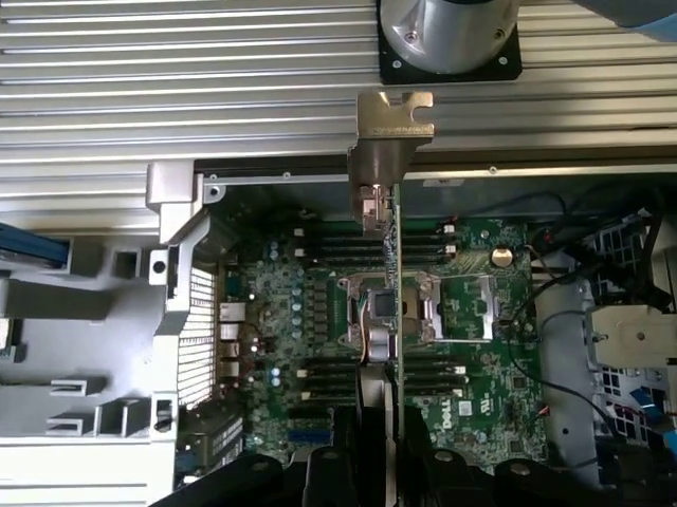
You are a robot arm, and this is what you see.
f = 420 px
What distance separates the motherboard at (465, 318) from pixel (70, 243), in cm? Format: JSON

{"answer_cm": 39.7}

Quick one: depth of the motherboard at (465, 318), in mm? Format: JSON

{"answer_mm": 408}

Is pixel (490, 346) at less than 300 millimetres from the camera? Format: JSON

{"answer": false}

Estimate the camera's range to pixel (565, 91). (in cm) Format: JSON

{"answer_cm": 46.3}

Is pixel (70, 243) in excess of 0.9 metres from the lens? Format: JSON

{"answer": false}

